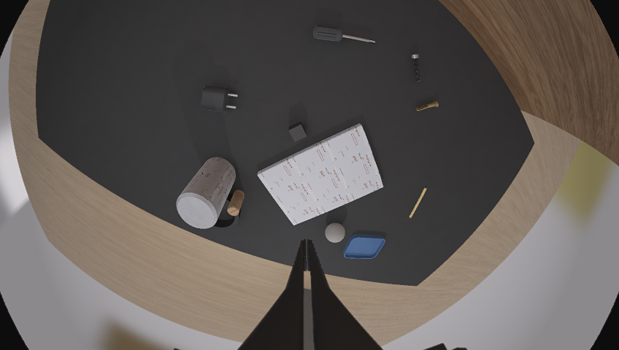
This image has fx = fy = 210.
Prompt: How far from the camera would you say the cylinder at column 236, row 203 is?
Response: 346 millimeters

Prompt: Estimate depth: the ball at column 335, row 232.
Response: 403 millimeters

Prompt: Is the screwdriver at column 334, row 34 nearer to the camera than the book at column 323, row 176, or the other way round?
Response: the screwdriver

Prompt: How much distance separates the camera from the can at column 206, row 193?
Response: 256 millimeters

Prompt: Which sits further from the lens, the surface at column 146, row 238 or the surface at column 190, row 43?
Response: the surface at column 146, row 238

